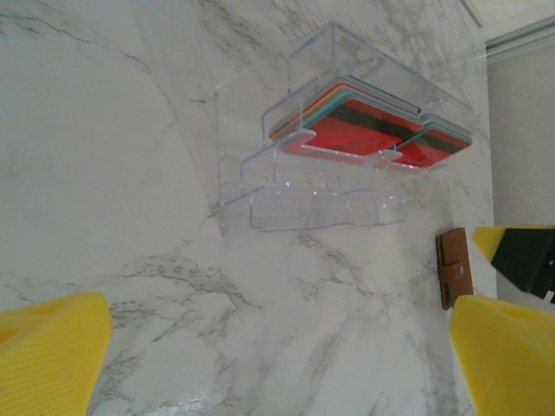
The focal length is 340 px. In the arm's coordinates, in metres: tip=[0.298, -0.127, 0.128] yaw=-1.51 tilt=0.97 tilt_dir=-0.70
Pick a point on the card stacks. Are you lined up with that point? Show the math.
Card stacks: pixel (355, 130)
Going straight down, the gripper lands at: (123, 280)
Offset right in the picture ≈ 0.100 m
Offset up in the picture ≈ 0.088 m
Picture right, in the arm's axes = (cos(yaw), sin(yaw)) = (cos(-1.51), sin(-1.51)) = (0.061, -0.998)
Picture up, in the arm's axes = (-sin(yaw), cos(yaw)) = (0.998, 0.061)
Move = offset right × picture right + offset up × picture up = 0.100 × (0.061, -0.998) + 0.088 × (0.998, 0.061) = (0.094, -0.094) m
New position = tip + move = (0.298, -0.127) + (0.094, -0.094) = (0.392, -0.221) m
Distance to move = √(0.094² + (-0.094)²) = 0.133 m
Lined up (within 0.02 m)? 0.133 ≥ 0.02, so no
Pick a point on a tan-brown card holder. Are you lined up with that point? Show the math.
Tan-brown card holder: pixel (454, 269)
Going straight down, the gripper lands at: (123, 280)
Offset right in the picture ≈ 0.425 m
Offset up in the picture ≈ -0.008 m (as if seen from straight overhead; perspective puts the point's pixel above the landing spot)
Picture right, in the arm's axes = (cos(yaw), sin(yaw)) = (cos(-1.51), sin(-1.51)) = (0.061, -0.998)
Picture up, in the arm's axes = (-sin(yaw), cos(yaw)) = (0.998, 0.061)
Move = offset right × picture right + offset up × picture up = 0.425 × (0.061, -0.998) + (-0.008) × (0.998, 0.061) = (0.018, -0.425) m
New position = tip + move = (0.298, -0.127) + (0.018, -0.425) = (0.316, -0.552) m
Distance to move = √(0.018² + (-0.425)²) = 0.425 m
Lined up (within 0.02 m)? 0.425 ≥ 0.02, so no
